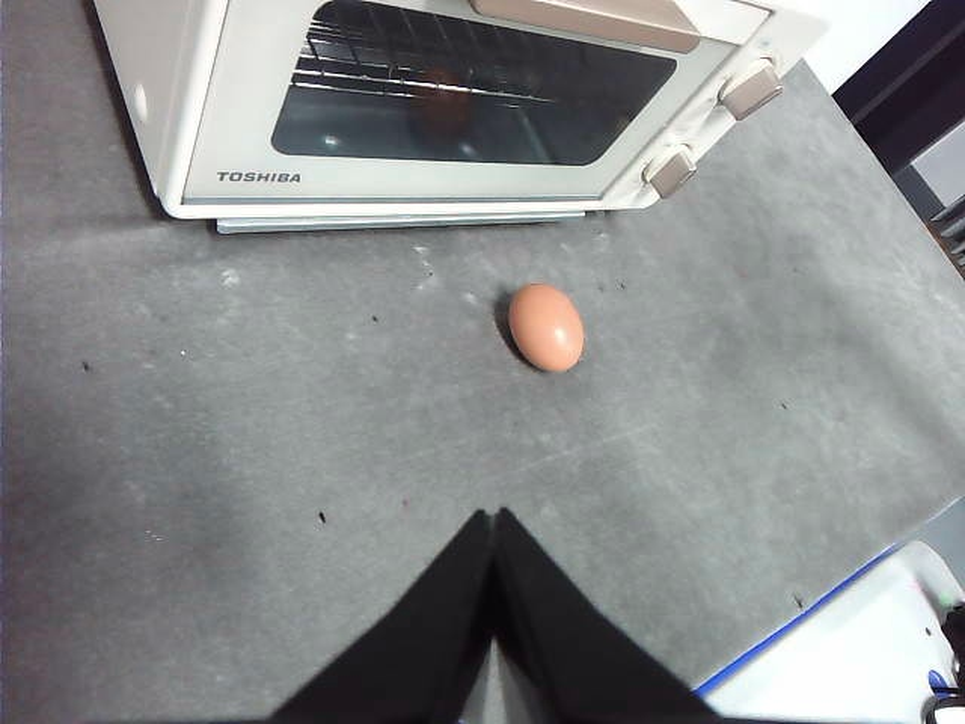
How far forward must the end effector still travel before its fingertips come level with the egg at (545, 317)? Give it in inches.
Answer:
11.8 in.
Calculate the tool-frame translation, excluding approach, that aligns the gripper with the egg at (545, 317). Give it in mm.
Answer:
31 mm to the right, 51 mm down.
